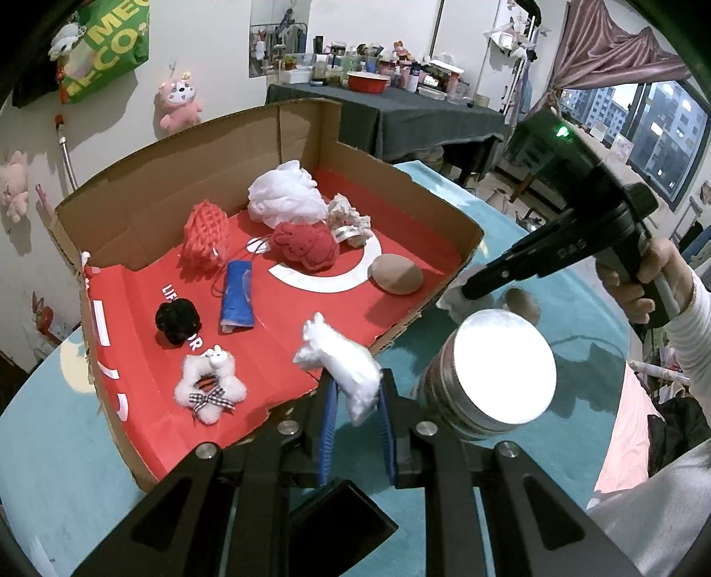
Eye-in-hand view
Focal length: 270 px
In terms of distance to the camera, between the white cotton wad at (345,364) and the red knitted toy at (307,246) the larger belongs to the red knitted toy.
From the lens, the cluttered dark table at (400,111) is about 66.9 cm away.
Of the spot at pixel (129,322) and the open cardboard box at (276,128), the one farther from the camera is the open cardboard box at (276,128).
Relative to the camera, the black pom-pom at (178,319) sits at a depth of 19.6 cm.
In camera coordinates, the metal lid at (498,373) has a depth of 9.8 cm.
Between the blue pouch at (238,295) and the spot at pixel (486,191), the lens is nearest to the blue pouch at (238,295).
